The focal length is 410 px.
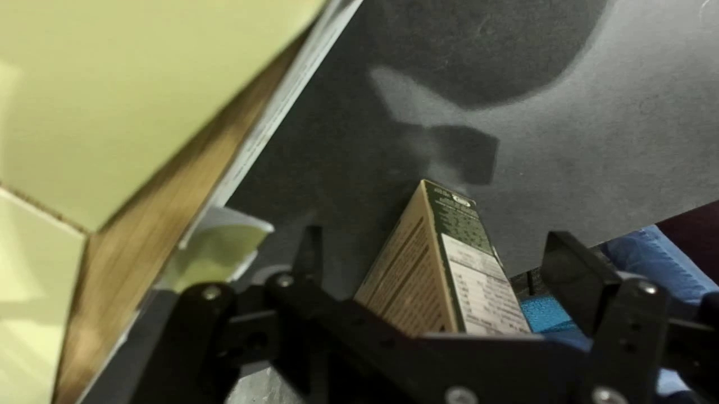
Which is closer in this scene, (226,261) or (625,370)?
(625,370)

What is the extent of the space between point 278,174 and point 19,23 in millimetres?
179

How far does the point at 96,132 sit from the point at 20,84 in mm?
13

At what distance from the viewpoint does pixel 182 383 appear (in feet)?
0.255

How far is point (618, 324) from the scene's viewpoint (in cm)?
9.2

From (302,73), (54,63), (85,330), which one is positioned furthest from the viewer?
(302,73)

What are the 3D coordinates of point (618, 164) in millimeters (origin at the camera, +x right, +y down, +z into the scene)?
(144, -21, 229)

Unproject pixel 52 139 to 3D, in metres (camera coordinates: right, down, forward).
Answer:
(-0.052, -0.010, 0.069)

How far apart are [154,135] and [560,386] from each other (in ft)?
0.290

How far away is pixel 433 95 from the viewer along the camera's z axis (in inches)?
8.59

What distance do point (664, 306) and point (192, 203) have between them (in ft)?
0.385

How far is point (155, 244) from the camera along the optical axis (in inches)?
3.31

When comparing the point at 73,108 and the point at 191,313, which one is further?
the point at 191,313

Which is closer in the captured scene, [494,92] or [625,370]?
[625,370]

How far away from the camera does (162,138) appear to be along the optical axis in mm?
67

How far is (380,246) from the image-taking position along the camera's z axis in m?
0.258

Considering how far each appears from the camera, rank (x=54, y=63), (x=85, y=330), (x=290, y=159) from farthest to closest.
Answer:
1. (x=290, y=159)
2. (x=85, y=330)
3. (x=54, y=63)

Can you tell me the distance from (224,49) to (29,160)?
0.042 metres

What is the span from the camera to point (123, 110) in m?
0.066

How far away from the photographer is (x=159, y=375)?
8.0cm

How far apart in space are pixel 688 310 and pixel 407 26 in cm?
16.3

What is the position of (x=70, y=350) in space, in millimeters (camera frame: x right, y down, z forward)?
(-68, 35, 97)

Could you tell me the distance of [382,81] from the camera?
216 millimetres
